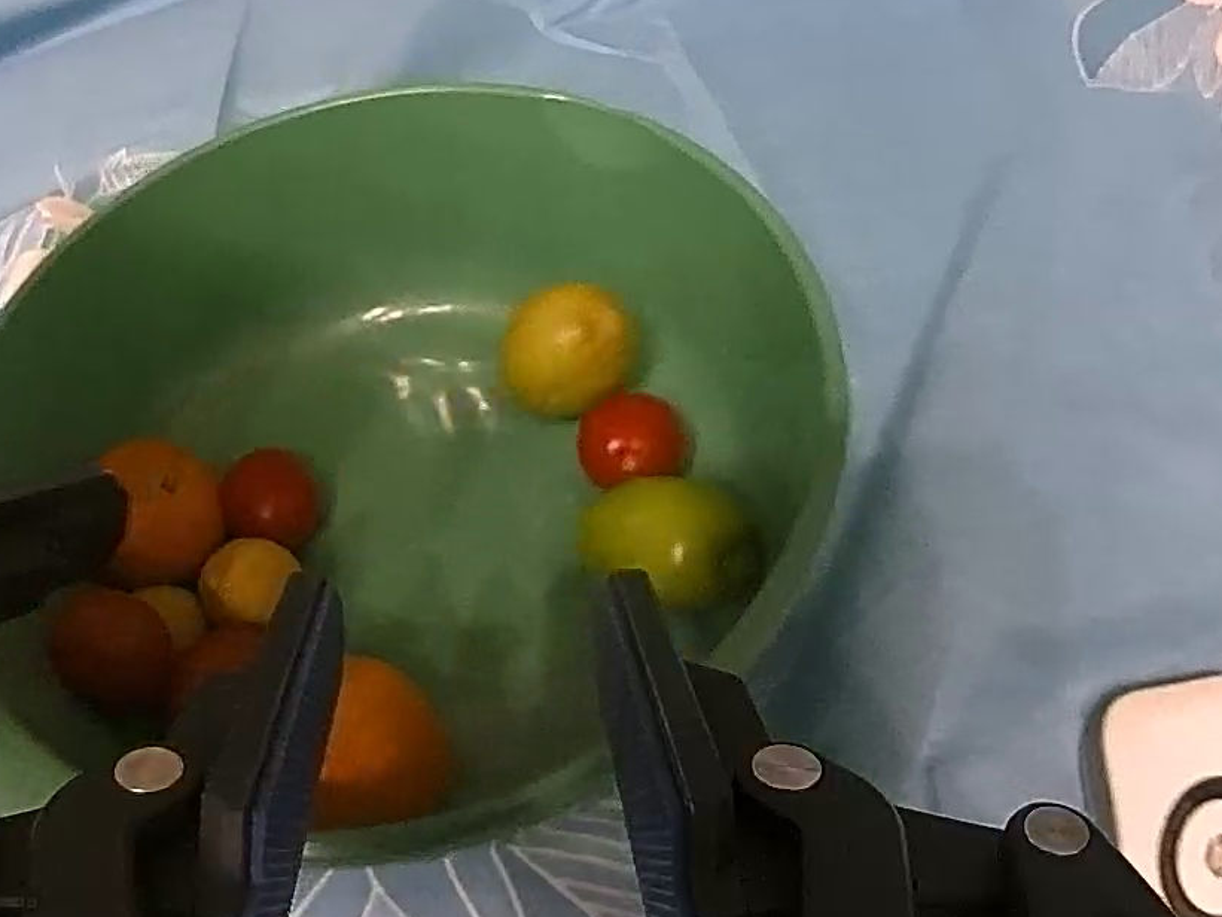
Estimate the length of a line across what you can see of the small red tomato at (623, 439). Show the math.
True size ≈ 2.8 cm
Opposite edges: (577, 449), (683, 427)
Size in pixels = √((683 − 577)² + (449 − 427)²) = 108 px
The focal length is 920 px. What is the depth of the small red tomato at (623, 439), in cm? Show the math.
Depth = focal length × true size / size in pixels = 920 × 2.8 / 108 = 23.9 cm
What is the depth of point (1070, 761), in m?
0.174
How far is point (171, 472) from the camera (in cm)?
23.3
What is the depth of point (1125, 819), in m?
0.151
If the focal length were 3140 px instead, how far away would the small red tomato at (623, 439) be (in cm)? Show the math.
Depth = focal length × true size / size in pixels = 3140 × 2.8 / 108 = 81.4 cm
